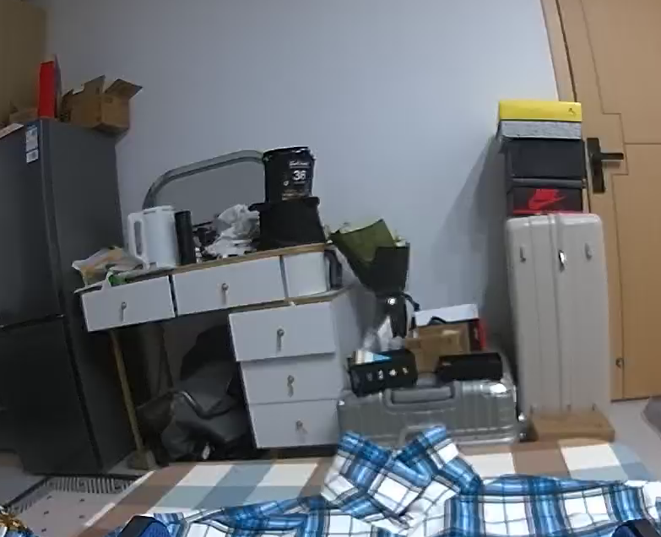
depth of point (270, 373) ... 156 centimeters
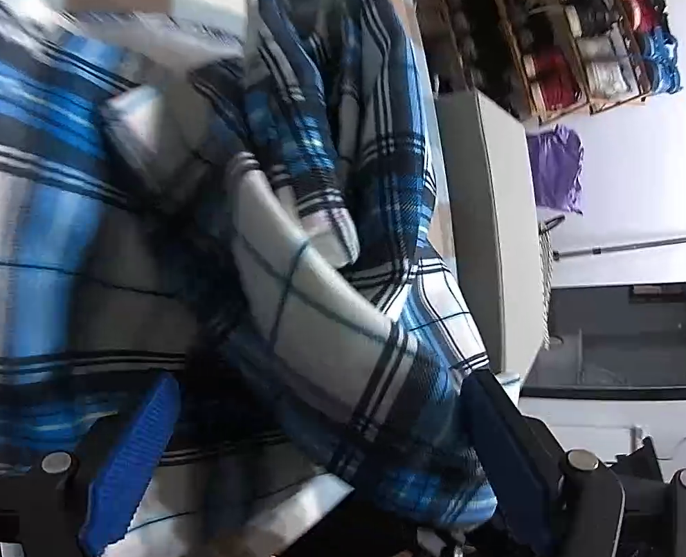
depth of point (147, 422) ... 9 centimeters
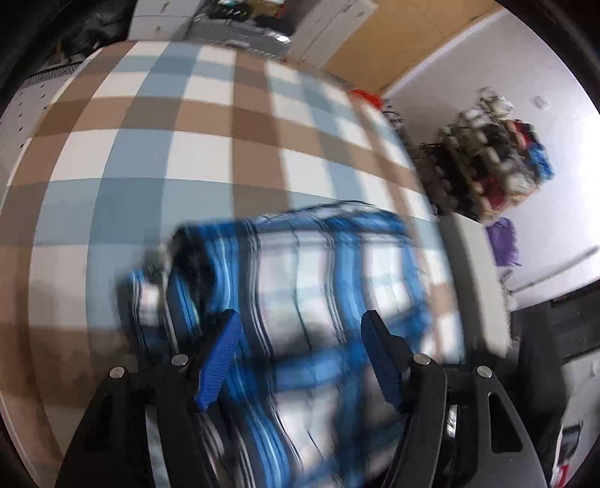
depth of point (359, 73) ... 150 centimeters
